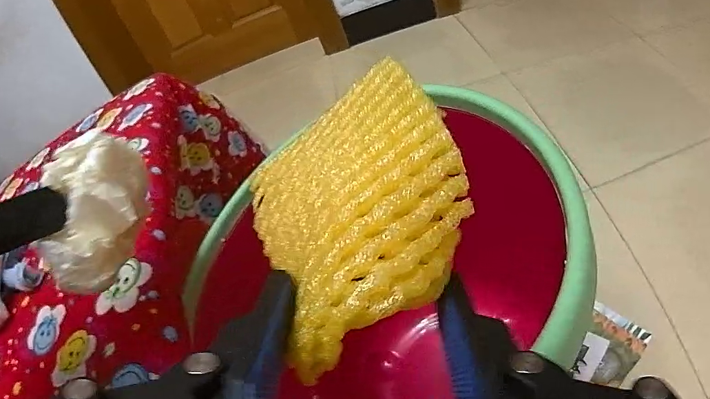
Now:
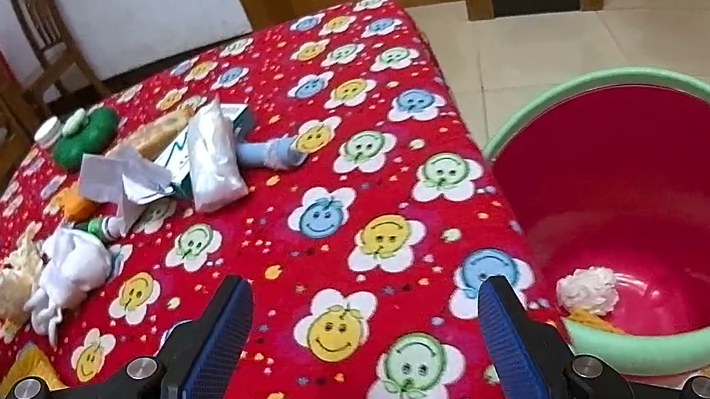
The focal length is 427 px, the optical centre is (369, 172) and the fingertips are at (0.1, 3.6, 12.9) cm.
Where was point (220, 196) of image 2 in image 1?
out of view
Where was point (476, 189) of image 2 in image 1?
[139, 296]
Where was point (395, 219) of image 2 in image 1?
[82, 334]
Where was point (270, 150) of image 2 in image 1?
[13, 275]
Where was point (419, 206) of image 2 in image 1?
[97, 320]
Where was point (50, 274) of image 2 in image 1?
out of view
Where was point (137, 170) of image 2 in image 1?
out of view
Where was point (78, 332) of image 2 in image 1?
out of view
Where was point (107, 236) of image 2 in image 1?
out of view
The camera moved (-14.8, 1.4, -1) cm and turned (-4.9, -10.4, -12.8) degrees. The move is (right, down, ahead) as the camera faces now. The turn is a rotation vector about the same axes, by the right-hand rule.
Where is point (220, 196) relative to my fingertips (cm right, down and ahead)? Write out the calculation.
Same point in image 1: out of view, so can't triangulate
Depth ≈ 25.2 cm
Right of the camera ≈ -9.2 cm
Down from the camera ≈ 1.5 cm
From the fingertips = (right, down, depth) - fingertips = (-9.2, 1.5, 25.2) - (0.1, 3.6, 12.9) = (-9.3, -2.1, 12.3) cm
Would closing now pinch that exact spot? no
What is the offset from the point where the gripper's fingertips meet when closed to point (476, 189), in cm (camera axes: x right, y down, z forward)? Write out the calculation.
Same point in image 1: (139, 296)
Lens distortion: too large to triangulate
Depth ≈ 22.2 cm
Right of the camera = (x - centre x) × depth / focal length = (476 - 369) × 22.2 / 427 = 5.6 cm
Down from the camera = (y - centre y) × depth / focal length = (189 - 172) × 22.2 / 427 = 0.9 cm
From the fingertips = (right, down, depth) - fingertips = (5.6, 0.9, 22.2) - (0.1, 3.6, 12.9) = (5.5, -2.7, 9.3) cm
Would closing now pinch that exact spot? no
